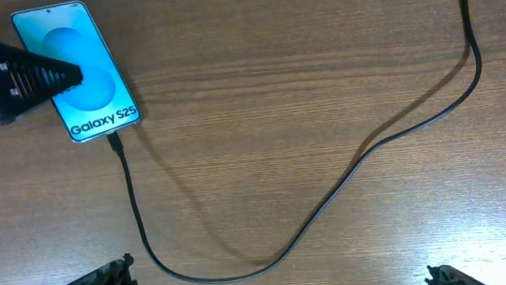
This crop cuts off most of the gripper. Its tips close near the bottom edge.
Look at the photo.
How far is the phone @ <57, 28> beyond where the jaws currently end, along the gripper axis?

About 26.6 centimeters.

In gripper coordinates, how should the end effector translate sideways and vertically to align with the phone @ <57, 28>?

22.8 centimeters to the left / 7.3 centimeters up.

